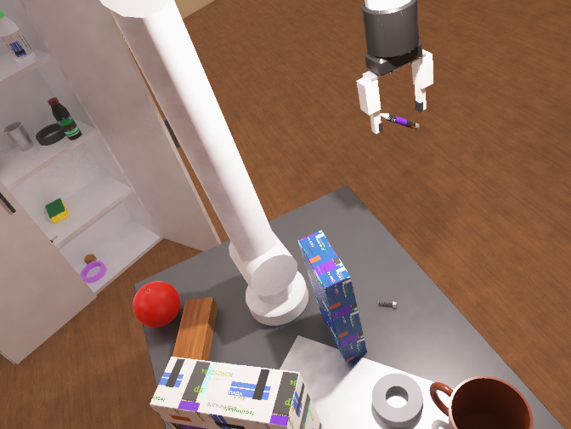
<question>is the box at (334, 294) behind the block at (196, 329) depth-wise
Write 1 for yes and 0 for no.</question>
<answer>0</answer>
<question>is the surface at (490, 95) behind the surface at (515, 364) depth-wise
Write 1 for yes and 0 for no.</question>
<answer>1</answer>
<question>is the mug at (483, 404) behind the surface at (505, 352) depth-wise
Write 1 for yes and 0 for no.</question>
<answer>0</answer>
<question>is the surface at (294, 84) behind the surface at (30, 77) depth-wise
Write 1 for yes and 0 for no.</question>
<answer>1</answer>
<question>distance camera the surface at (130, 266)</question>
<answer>approx. 1.94 m</answer>
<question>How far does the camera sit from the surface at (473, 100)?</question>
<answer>approx. 2.22 m</answer>
